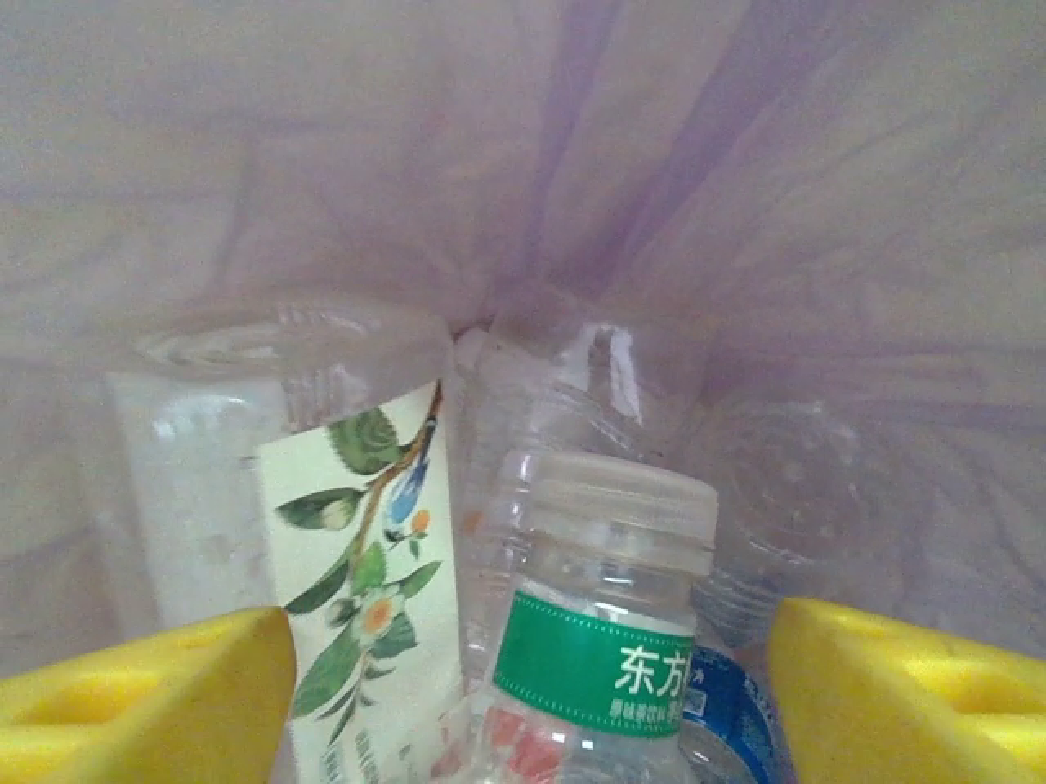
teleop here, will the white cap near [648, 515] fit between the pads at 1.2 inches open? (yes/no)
yes

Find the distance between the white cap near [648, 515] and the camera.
~5 inches

